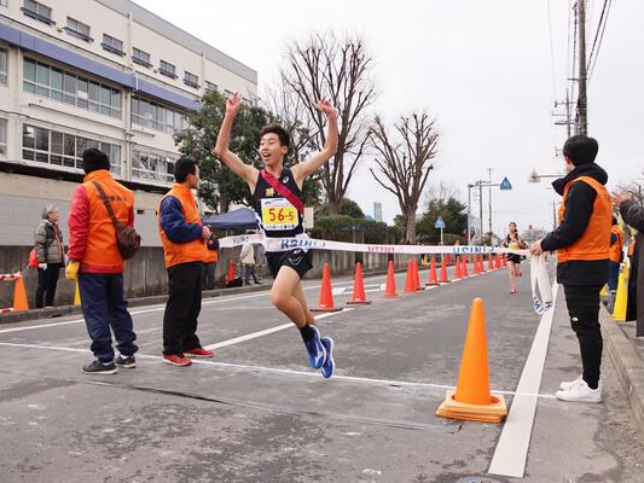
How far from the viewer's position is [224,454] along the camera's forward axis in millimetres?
3105

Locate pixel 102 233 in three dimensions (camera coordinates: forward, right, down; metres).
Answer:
(5.02, -1.88, -0.07)

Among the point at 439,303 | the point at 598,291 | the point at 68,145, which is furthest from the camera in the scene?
the point at 68,145

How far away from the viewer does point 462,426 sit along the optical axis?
361 centimetres

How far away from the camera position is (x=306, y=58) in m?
29.5

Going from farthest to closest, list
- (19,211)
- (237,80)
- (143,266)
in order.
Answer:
1. (237,80)
2. (19,211)
3. (143,266)

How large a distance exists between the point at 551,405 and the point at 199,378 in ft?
8.93

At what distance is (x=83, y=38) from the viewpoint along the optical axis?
3162 centimetres

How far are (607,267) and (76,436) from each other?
354cm

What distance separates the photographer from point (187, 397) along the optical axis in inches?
165

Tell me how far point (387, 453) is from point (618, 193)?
271cm

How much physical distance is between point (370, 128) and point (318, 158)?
28111mm

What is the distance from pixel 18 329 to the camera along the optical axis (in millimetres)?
7952

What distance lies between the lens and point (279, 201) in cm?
464

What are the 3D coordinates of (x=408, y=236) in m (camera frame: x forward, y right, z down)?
(38.59, 5.77, -0.36)

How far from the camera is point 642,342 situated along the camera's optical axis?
6.40 m

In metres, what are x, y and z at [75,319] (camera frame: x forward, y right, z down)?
(9.26, -3.88, 1.23)

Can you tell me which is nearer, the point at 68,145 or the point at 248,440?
the point at 248,440

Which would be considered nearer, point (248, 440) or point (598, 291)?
point (248, 440)

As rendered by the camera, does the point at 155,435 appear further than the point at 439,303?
No

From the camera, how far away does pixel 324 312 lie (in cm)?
977

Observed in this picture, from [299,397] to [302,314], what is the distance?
636mm

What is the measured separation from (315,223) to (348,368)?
22611mm
